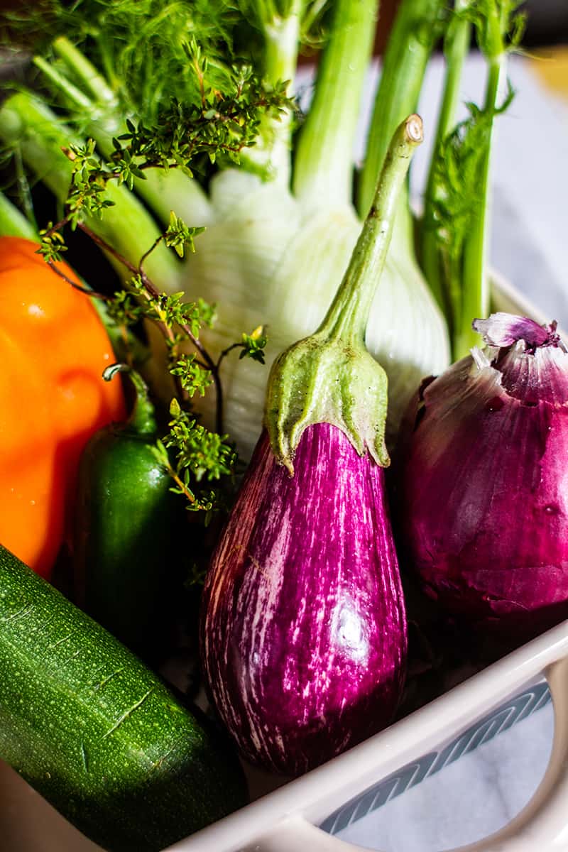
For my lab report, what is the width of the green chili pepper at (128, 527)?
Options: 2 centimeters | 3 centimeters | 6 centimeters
3 centimeters
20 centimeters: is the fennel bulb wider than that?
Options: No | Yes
No
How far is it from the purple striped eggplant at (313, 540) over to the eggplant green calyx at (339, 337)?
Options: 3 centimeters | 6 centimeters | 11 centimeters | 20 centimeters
6 centimeters
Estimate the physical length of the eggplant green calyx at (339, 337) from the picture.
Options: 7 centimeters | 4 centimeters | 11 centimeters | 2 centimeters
11 centimeters
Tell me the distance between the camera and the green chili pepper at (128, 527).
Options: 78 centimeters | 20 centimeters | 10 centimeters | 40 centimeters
40 centimeters
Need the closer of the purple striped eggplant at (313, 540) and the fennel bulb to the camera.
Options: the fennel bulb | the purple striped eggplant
the purple striped eggplant
